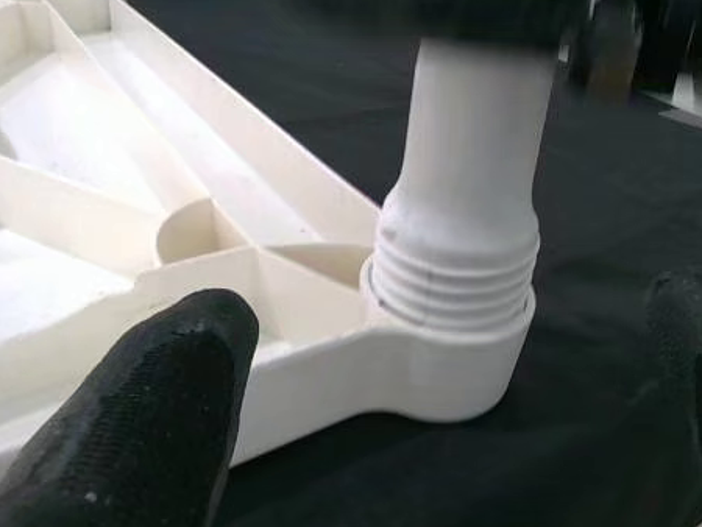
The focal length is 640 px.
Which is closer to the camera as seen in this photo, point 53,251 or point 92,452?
point 92,452

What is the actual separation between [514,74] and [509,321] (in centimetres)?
9.0

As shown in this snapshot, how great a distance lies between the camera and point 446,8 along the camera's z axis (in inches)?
5.54

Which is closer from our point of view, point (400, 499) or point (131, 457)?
point (131, 457)

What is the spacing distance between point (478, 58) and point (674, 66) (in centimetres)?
4.7

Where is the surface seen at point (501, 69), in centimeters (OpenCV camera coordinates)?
(3.8, -4.9, 15.6)

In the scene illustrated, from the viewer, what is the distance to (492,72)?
157mm

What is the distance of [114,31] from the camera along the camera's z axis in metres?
0.569

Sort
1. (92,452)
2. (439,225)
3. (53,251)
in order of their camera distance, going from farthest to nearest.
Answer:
1. (53,251)
2. (439,225)
3. (92,452)

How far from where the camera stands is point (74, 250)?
0.280 meters

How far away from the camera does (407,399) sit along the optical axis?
222 mm

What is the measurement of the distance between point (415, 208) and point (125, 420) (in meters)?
0.134

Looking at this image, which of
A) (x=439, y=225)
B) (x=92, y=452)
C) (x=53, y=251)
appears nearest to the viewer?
(x=92, y=452)

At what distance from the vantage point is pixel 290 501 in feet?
0.672

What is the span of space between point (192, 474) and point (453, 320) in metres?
0.143

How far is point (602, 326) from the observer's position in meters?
0.282

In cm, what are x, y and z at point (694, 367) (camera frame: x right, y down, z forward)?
(4.6, 1.4, 8.1)

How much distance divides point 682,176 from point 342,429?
0.362 meters

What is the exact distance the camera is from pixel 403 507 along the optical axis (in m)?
0.211

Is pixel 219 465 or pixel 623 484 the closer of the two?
pixel 219 465

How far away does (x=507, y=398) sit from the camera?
0.241m

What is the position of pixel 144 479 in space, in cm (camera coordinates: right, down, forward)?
(-2.0, 2.2, 6.6)
